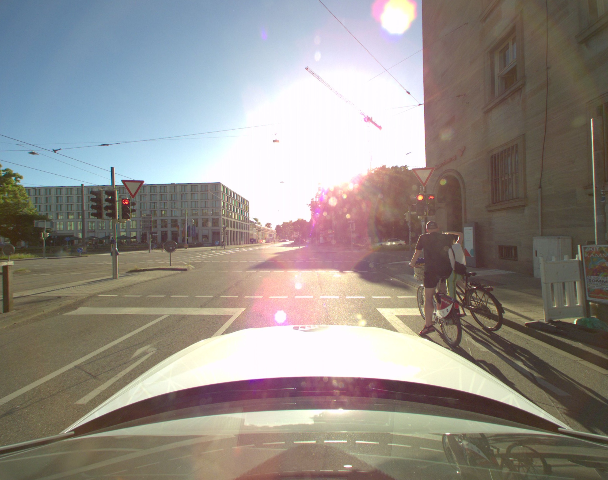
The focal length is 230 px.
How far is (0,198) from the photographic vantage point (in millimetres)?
37717

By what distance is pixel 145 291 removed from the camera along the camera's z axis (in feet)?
23.0

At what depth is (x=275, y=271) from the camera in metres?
11.3

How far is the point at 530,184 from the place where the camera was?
7644mm

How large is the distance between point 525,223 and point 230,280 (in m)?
10.8

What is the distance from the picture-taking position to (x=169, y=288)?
7421 millimetres

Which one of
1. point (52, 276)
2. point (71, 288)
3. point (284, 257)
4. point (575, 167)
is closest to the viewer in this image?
point (575, 167)

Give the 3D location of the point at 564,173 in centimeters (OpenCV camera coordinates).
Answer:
(744, -186, 661)

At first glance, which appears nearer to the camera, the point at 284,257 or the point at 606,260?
the point at 606,260

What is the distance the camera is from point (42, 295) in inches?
254

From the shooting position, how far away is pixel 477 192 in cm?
1008

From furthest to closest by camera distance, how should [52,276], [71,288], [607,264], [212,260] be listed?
[212,260], [52,276], [71,288], [607,264]

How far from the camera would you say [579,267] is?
3663 millimetres

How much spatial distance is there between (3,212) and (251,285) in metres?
52.7

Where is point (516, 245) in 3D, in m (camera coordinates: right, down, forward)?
(7.56, 0.26, 8.24)

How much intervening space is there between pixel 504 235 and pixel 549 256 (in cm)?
620

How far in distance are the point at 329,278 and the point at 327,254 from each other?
13.1 m

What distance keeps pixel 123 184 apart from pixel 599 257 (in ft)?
43.7

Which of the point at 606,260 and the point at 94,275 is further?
the point at 94,275

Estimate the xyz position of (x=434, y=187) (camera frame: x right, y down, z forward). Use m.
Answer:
(7.50, -3.03, 13.56)

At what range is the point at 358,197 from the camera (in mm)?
42860

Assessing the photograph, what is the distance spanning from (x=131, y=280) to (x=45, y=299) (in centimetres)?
276

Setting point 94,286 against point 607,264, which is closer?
point 607,264
